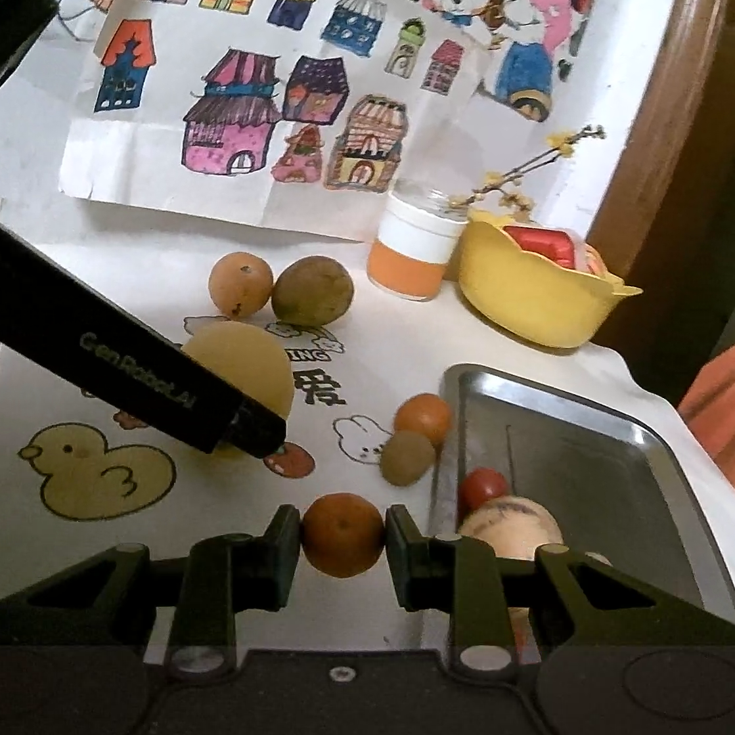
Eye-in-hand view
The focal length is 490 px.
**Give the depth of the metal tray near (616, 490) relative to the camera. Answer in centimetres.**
30.0 cm

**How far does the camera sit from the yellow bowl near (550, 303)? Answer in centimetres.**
43.8 cm

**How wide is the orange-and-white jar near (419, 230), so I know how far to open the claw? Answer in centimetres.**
7.6 cm

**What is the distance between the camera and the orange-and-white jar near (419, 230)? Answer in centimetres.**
43.8 cm

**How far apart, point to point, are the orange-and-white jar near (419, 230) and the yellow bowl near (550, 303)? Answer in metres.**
0.145 m

